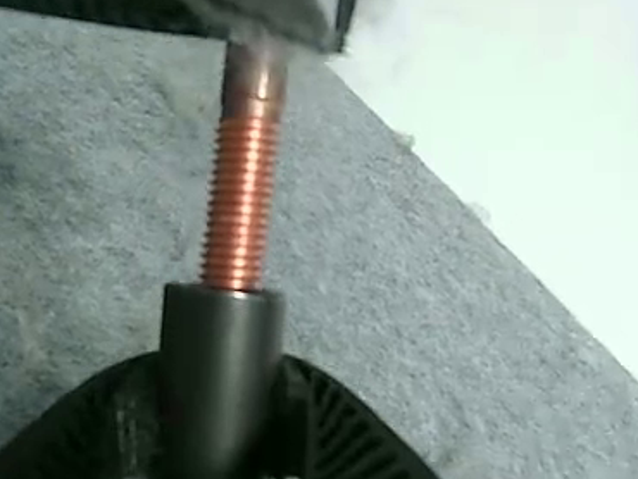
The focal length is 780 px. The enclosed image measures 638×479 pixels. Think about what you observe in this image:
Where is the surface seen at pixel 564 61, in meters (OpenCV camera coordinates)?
(0.132, -0.096, 0.432)

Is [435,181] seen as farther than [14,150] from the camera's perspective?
Yes

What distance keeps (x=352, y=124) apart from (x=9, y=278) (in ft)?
0.882

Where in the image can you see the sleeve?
[219, 331]

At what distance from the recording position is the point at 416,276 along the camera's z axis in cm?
37.5

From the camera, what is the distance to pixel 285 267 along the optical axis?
1.033 feet

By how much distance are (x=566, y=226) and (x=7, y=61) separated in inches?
12.01

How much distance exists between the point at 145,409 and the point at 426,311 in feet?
0.855

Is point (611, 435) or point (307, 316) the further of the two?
point (611, 435)

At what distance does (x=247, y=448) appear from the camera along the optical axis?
10.8 cm

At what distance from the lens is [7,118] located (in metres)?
0.276

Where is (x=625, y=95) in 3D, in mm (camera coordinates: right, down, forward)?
(158, -75, 419)

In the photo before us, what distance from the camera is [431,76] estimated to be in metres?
0.471

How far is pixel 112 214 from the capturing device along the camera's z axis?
274 millimetres

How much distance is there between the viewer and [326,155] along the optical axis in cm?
40.9

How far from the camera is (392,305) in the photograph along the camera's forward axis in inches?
13.47

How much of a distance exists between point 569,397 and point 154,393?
1.013 feet
